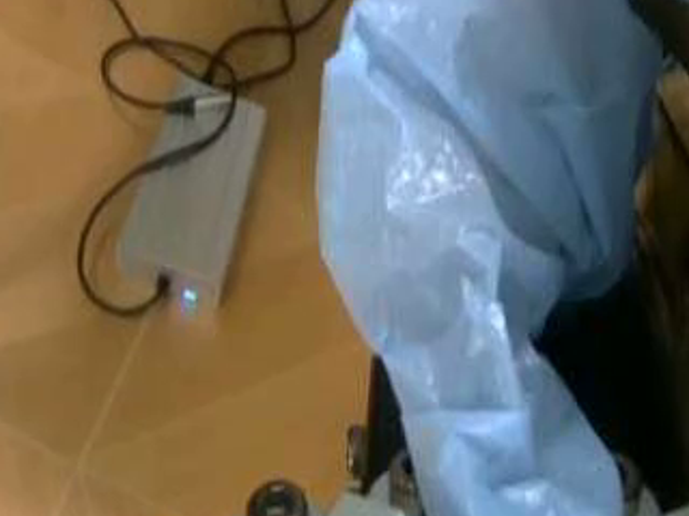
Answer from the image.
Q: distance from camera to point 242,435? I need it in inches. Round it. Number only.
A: 35
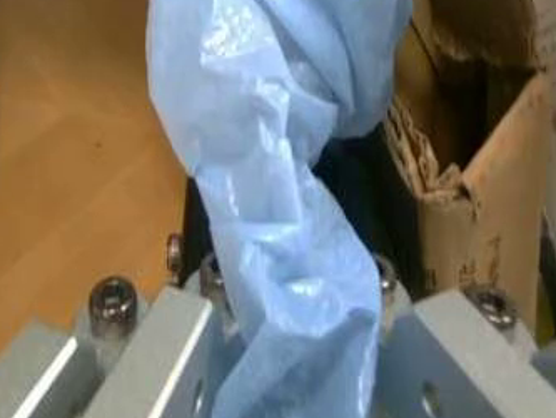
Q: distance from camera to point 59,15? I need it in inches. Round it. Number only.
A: 40
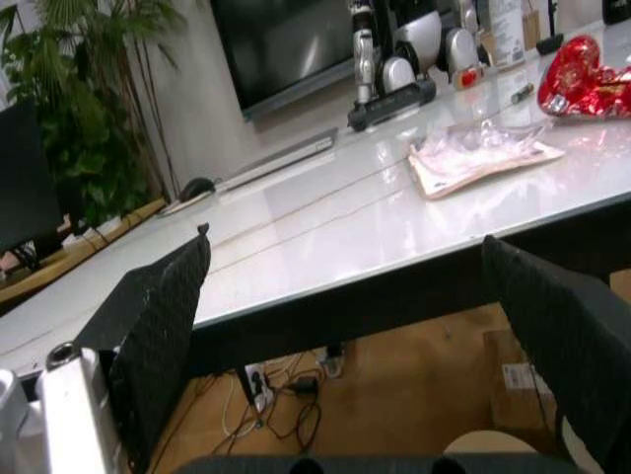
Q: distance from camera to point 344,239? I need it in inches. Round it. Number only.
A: 11
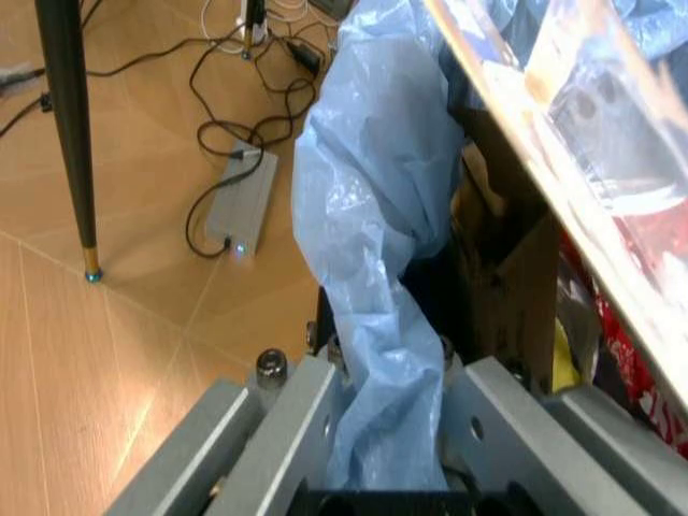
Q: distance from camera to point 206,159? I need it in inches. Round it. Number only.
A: 40
